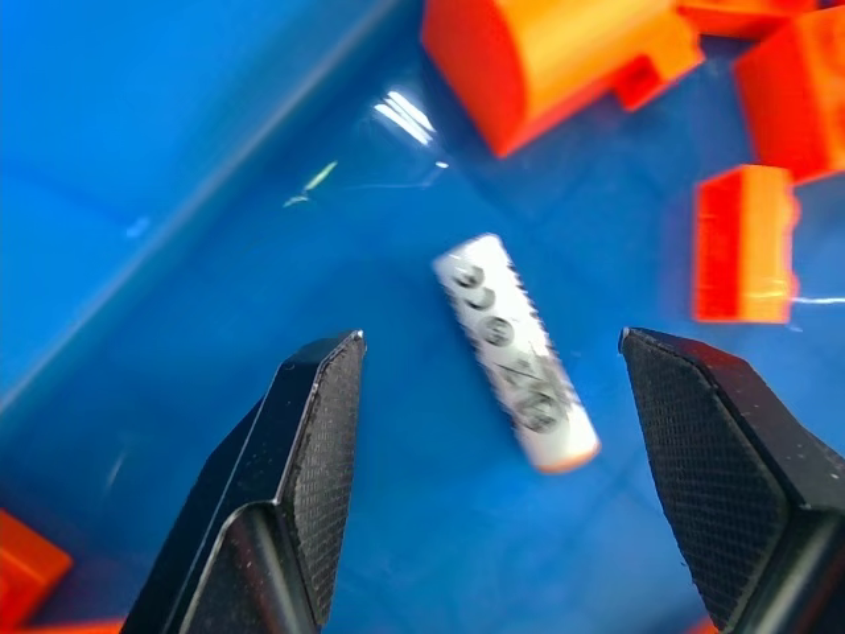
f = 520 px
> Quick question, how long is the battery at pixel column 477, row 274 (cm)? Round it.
6 cm.
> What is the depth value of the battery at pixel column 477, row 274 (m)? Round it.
0.11 m.
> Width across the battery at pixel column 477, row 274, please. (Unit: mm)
16 mm.
